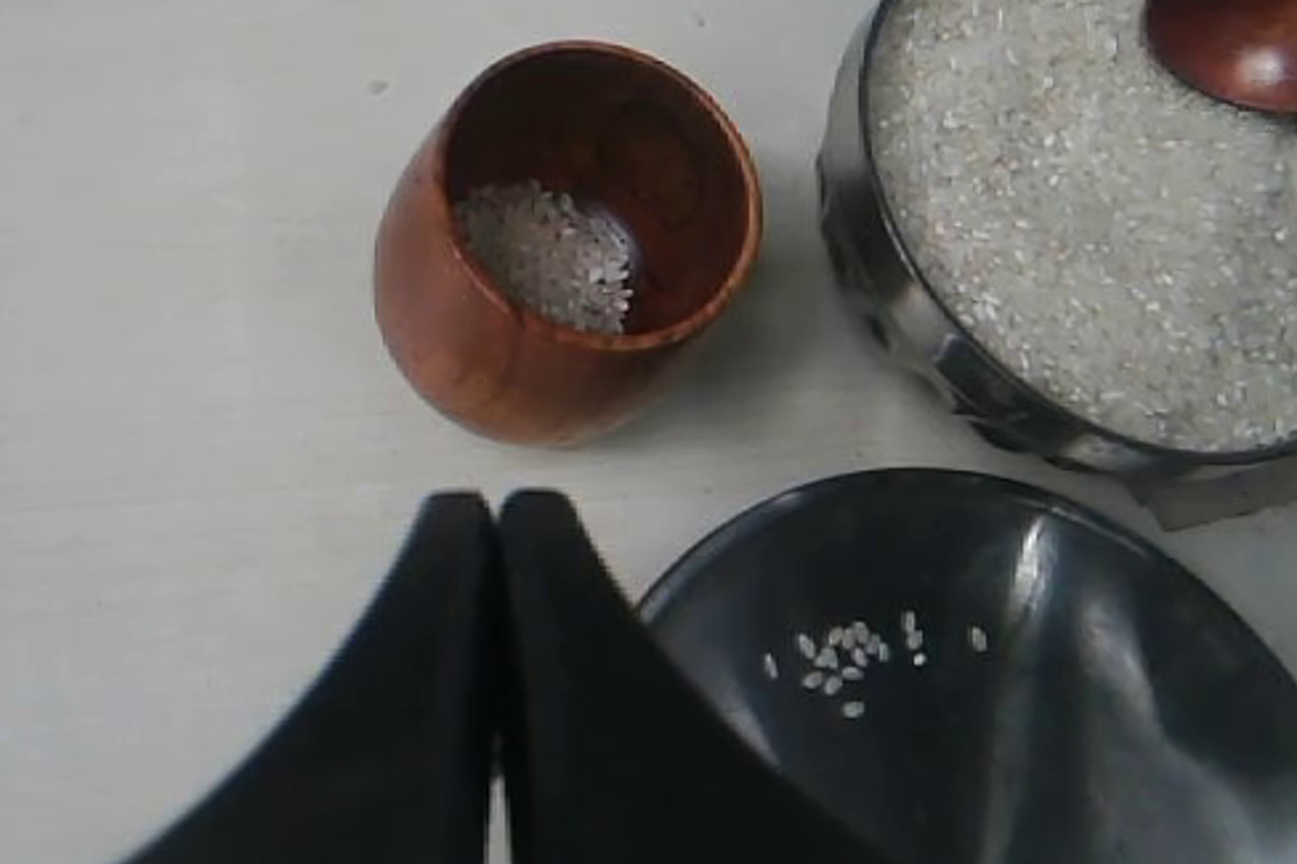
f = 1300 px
(1) i wonder if the upright brown wooden cup is wider than 17 cm
Solution: nope
(2) Tell me how far it is between the white uncooked rice at (1093, 195) and the upright brown wooden cup at (522, 344). Use centimeters. Reply in plain English.
Solution: A straight line from the white uncooked rice to the upright brown wooden cup would be 15.0 cm long.
(3) What depth does the camera see the small shiny steel bowl at in centimeters? Reply in plain English.
Solution: The distance between the lens and the small shiny steel bowl is 29.5 cm.
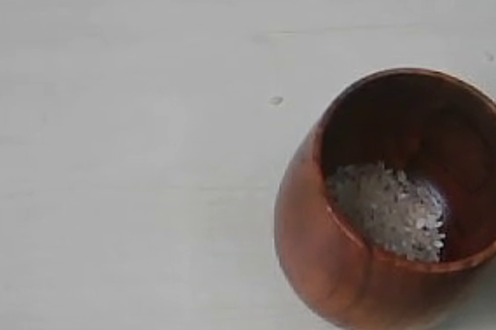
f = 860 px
(4) i wonder if the cup is wider than 16 cm
Solution: nope
(5) What depth does the camera see the cup at in centimeters? Reply in plain English.
Solution: The distance between the lens and the cup is 24.7 cm.
